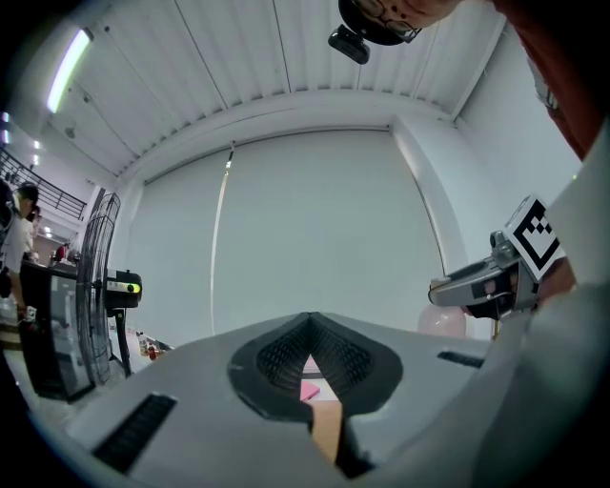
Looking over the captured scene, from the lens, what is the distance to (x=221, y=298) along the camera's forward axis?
0.935 metres

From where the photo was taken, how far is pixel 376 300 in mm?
838

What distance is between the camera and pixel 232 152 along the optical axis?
1363 mm

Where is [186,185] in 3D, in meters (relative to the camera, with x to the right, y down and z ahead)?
(-1.386, -0.664, 1.316)

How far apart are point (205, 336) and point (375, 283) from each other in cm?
131.8

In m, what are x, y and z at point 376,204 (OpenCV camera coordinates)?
(0.535, -0.294, 1.022)

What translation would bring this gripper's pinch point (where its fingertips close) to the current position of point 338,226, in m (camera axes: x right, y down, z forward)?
(0.223, -0.169, 0.889)

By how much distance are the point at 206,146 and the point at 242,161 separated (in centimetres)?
66.4

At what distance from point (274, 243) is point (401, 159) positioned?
55.97 inches

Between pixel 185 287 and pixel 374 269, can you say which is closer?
pixel 374 269

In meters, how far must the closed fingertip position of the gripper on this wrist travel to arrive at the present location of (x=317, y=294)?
0.827

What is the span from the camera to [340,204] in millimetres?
1045

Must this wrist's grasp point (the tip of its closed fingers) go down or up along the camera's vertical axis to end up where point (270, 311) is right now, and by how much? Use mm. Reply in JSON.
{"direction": "down", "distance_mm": 401}

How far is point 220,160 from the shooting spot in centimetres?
134.5

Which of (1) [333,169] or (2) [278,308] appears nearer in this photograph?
(2) [278,308]

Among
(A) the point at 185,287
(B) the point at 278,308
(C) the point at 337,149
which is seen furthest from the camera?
(C) the point at 337,149

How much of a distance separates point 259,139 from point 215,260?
1.346 meters

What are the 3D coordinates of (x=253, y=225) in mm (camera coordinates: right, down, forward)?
(-410, -133, 1069)

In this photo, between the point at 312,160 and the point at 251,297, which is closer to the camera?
the point at 251,297

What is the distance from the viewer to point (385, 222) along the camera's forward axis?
3.203ft

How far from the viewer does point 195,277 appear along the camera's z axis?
1.000 meters

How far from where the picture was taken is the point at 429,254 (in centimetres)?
88.3

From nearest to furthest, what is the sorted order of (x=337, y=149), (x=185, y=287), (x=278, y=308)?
1. (x=278, y=308)
2. (x=185, y=287)
3. (x=337, y=149)

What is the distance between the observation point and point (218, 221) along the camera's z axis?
111.8 centimetres

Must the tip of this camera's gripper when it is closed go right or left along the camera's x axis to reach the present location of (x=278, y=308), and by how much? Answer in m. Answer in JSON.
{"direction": "left", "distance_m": 0.187}

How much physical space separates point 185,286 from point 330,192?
144.6cm

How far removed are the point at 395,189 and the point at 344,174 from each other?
1.452 ft
